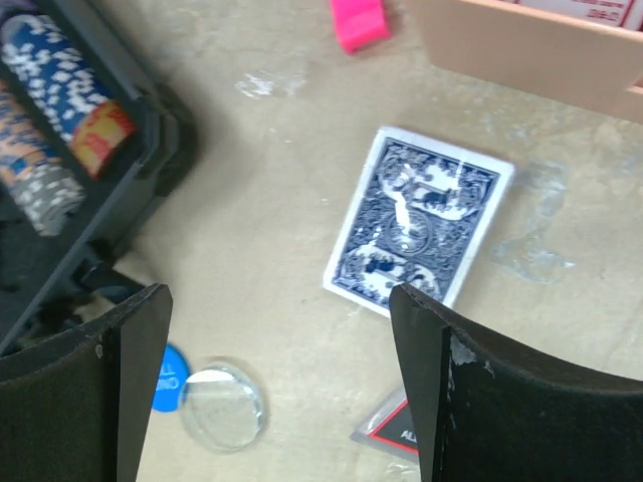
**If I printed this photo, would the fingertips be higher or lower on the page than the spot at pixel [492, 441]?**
higher

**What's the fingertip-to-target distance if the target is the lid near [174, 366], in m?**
0.179 meters

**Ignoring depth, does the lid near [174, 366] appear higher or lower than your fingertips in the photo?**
lower

